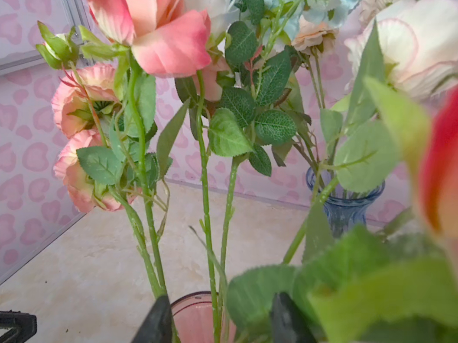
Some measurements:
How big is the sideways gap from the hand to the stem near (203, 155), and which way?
0.011 m left
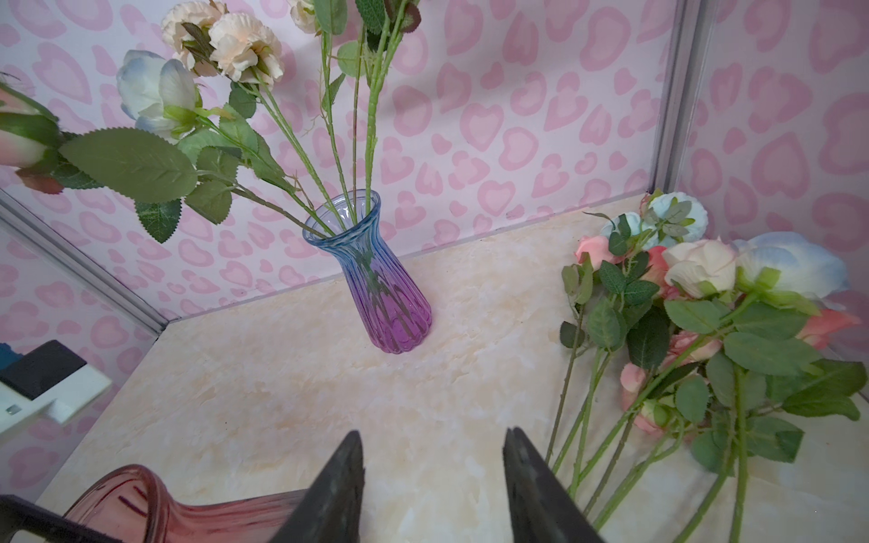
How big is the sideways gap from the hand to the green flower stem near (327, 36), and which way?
0.115 m left
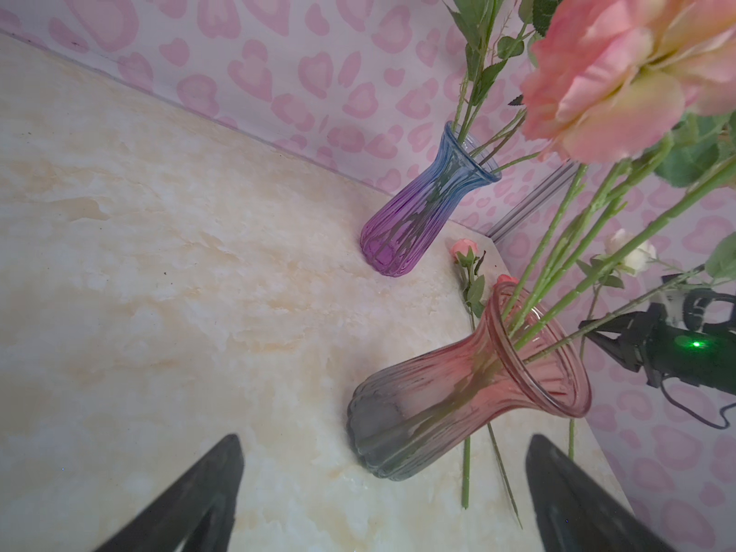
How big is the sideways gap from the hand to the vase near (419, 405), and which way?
0.036 m right
